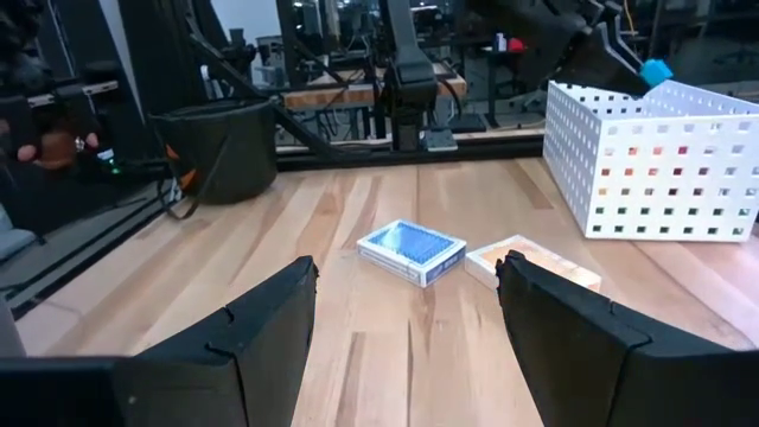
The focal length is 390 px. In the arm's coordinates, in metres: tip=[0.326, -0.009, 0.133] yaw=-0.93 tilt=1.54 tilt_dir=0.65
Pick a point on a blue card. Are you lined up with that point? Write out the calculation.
Blue card: pixel (412, 250)
Going straight down, the gripper lands: below the picture
Gap right in the picture: about 0.010 m
Gap up in the picture: about 0.239 m
Picture right, in the arm's axes = (cos(yaw), sin(yaw)) = (cos(-0.93), sin(-0.93)) = (0.598, -0.802)
Picture up, in the arm's axes = (-sin(yaw), cos(yaw)) = (0.802, 0.598)
Move = gap right * picture right + gap up * picture up = 0.010 * (0.598, -0.802) + 0.239 * (0.802, 0.598) = (0.198, 0.135) m
Target = tip + move = (0.326, -0.009) + (0.198, 0.135) = (0.524, 0.126) m
Length of the move = sqrt(0.198^2 + 0.135^2) = 0.240 m
Lined up (within 0.02 m)? 0.240 >= 0.02, so no
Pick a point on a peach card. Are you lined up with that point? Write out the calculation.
Peach card: pixel (542, 254)
Going straight down, the gripper lands: below the picture
Gap right in the picture: about 0.124 m
Gap up in the picture: about 0.211 m
Picture right, in the arm's axes = (cos(yaw), sin(yaw)) = (cos(-0.93), sin(-0.93)) = (0.598, -0.802)
Picture up, in the arm's axes = (-sin(yaw), cos(yaw)) = (0.802, 0.598)
Move = gap right * picture right + gap up * picture up = 0.124 * (0.598, -0.802) + 0.211 * (0.802, 0.598) = (0.243, 0.027) m
Target = tip + move = (0.326, -0.009) + (0.243, 0.027) = (0.569, 0.018) m
Length of the move = sqrt(0.243^2 + 0.027^2) = 0.244 m
Lined up (within 0.02 m)? 0.244 >= 0.02, so no
